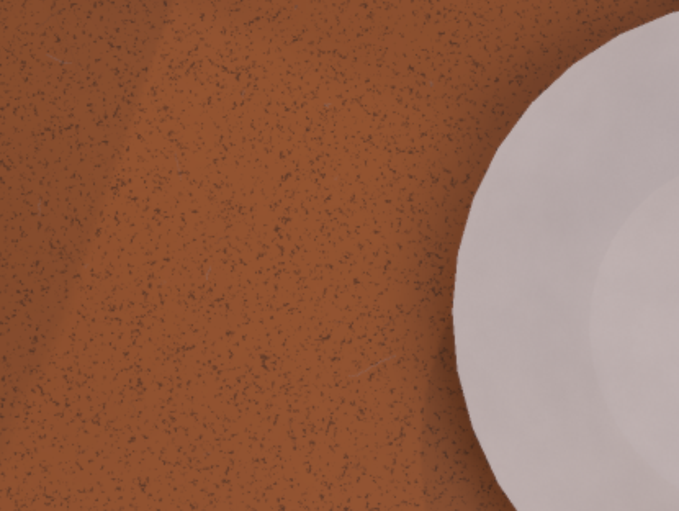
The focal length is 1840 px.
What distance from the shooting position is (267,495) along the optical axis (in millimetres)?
552

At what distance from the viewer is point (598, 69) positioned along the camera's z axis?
56.5 cm

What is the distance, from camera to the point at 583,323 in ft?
1.847

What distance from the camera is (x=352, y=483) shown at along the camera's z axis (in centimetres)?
55.4

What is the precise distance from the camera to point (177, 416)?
21.96 inches
